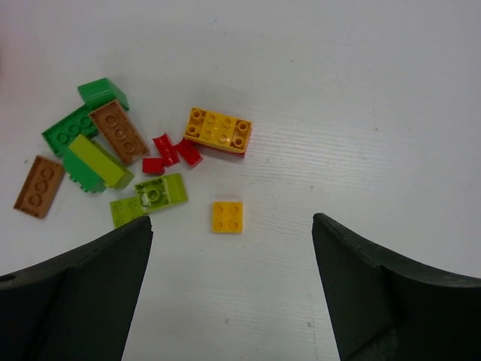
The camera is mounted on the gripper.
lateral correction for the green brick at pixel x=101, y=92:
left
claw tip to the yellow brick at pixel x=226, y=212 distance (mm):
160
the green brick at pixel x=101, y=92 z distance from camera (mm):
296
